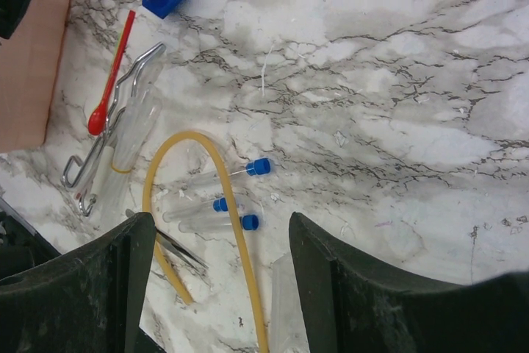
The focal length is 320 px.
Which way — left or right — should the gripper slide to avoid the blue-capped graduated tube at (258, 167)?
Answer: left
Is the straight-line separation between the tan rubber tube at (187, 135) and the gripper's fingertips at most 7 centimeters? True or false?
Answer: false
